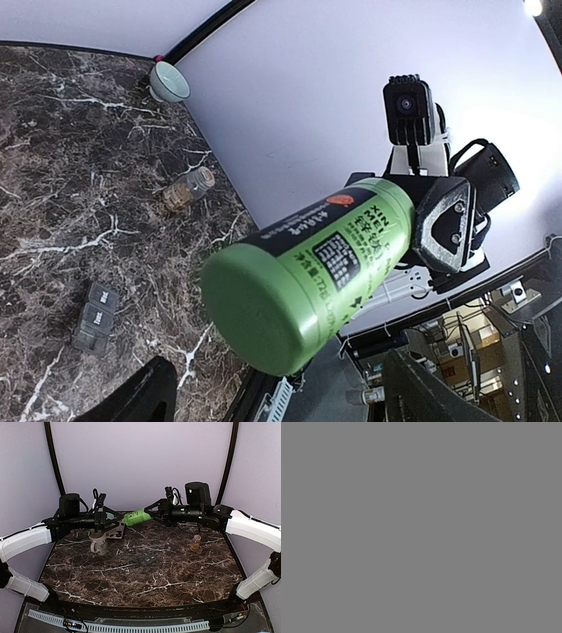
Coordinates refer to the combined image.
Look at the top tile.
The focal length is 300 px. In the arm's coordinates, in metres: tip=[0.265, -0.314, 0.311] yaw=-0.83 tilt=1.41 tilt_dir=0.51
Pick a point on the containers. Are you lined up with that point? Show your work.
Containers: at (95, 318)
Spot straight below the gripper: (280, 371)
Offset right in the picture ~ 0.023 m, ignoring height (the point only appears left of the landing spot because of the viewpoint)
Offset up in the picture ~ 0.110 m
Picture right, in the arm's axes = (cos(yaw), sin(yaw)) = (cos(-0.83), sin(-0.83)) = (0.675, -0.738)
Picture up, in the arm's axes = (-sin(yaw), cos(yaw)) = (0.738, 0.675)
Move = offset right * picture right + offset up * picture up = 0.023 * (0.675, -0.738) + 0.110 * (0.738, 0.675) = (0.097, 0.057) m
Goal = tip + move = (0.265, -0.314) + (0.097, 0.057) = (0.362, -0.257) m
Distance to move = sqrt(0.097**2 + 0.057**2) = 0.113 m
Lined up (within 0.02 m)? 0.113 >= 0.02, so no
